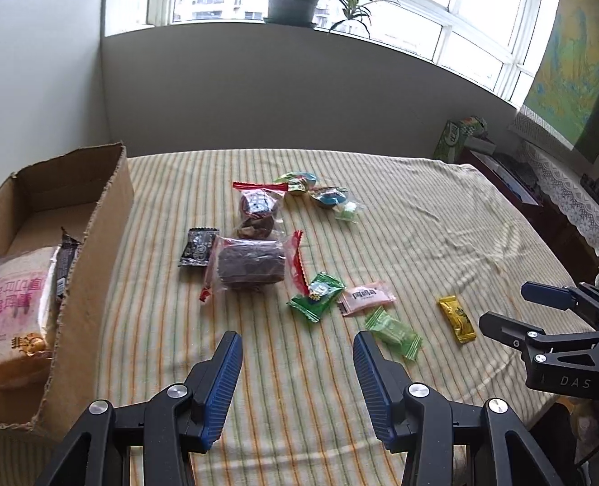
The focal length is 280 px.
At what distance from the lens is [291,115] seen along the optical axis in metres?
0.747

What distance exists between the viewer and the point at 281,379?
0.518 ft

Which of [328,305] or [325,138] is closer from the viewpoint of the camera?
[328,305]

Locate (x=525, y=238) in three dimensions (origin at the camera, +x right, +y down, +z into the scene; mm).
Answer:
(357, -16, 335)

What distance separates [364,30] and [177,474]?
1.756 meters

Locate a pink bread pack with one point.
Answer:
[18,309]

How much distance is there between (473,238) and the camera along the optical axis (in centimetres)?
31.2

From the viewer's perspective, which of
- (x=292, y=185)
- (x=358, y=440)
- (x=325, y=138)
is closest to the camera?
(x=358, y=440)

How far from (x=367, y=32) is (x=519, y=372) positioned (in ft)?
5.507

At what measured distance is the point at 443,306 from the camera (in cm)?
21.4

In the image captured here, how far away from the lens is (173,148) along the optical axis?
0.718m

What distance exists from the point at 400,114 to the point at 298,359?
0.886m

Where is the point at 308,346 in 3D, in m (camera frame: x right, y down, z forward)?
(0.006, 0.069, 0.178)

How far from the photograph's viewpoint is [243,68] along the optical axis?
61.6 centimetres

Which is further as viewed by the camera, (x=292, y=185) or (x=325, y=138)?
(x=325, y=138)

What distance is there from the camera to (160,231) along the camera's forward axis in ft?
0.766

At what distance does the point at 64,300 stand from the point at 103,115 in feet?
2.360

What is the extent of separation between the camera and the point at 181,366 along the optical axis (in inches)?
5.94

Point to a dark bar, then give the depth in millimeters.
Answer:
(64,264), 144 millimeters

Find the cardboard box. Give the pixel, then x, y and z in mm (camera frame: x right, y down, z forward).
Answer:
[109,237], at (-149, -7, 181)
